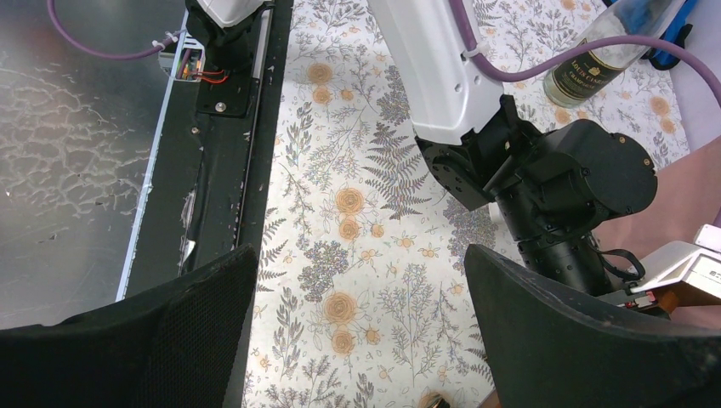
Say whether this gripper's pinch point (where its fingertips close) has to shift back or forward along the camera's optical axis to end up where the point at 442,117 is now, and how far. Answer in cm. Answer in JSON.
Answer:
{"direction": "forward", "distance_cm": 13.1}

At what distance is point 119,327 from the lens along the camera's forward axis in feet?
0.22

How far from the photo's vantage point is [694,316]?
0.38 metres

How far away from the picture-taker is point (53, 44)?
0.54m

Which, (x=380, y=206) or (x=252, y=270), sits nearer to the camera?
(x=252, y=270)

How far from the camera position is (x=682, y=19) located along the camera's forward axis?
64.6 cm

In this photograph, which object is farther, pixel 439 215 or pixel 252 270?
pixel 439 215

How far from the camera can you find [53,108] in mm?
505

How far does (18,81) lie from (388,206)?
0.55 m

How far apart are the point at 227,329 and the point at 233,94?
1.609ft

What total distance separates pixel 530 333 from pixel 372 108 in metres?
0.52

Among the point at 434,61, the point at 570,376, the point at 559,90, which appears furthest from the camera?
the point at 559,90

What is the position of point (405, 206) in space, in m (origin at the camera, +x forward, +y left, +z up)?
(0.533, -0.059, 0.003)

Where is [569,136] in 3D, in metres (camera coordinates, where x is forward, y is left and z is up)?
(0.249, -0.140, 0.049)

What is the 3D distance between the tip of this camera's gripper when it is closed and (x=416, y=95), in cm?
17.7

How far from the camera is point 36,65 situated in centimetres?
52.1

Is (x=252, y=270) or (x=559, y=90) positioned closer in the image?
(x=252, y=270)

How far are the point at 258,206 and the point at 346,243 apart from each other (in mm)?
133

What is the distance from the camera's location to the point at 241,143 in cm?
52.8

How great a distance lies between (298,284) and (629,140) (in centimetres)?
38.2

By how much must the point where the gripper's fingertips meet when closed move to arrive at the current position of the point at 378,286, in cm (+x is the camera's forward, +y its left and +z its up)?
(34.4, -2.0, -8.6)

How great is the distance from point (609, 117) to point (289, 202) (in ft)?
1.85

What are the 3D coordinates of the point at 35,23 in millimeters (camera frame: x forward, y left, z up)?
(541, 488, 274)

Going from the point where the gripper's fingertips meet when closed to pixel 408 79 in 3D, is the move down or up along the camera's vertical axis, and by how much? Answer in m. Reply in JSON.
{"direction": "up", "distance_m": 0.116}

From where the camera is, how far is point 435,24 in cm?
23.3

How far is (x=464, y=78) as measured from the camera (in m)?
0.26

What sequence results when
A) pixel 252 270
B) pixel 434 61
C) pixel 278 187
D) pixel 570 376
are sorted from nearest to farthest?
pixel 570 376, pixel 252 270, pixel 434 61, pixel 278 187
